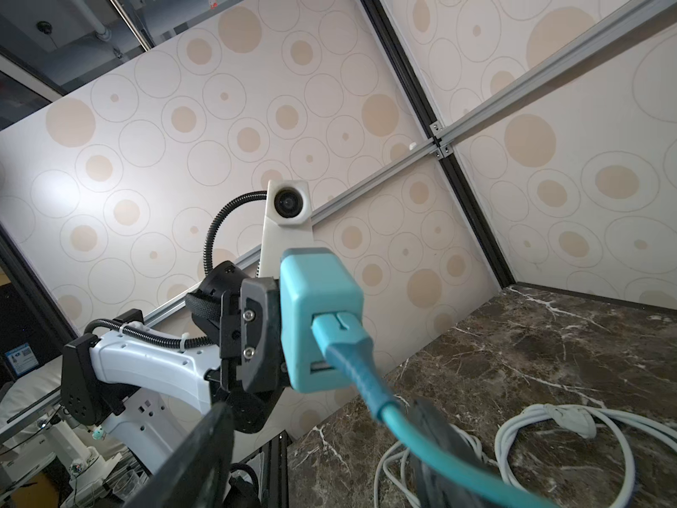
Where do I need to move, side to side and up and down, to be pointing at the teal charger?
Move 0.1 centimeters right and 3.3 centimeters up.
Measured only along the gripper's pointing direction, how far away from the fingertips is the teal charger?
Approximately 2.0 centimeters.
